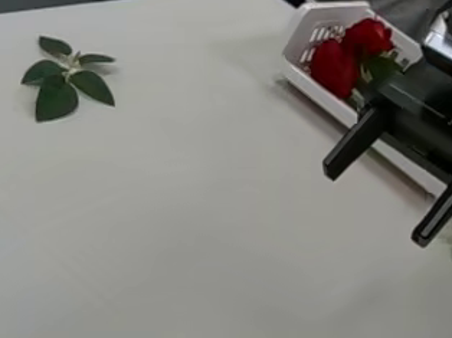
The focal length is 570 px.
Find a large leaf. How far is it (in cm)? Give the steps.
Position in the image: (92, 84)
Edges: (75, 74), (112, 98)
Apparent size = √((112 − 75)² + (98 − 74)²) = 44 px
Real size ≈ 4.9 cm
Depth = focal length × real size / apparent size = 570 × 4.9 / 44 = 63.5 cm
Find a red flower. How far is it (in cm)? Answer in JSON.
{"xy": [330, 65], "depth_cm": 85.6}
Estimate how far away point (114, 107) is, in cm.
62.1
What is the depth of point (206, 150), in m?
0.641
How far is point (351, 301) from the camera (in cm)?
55.4
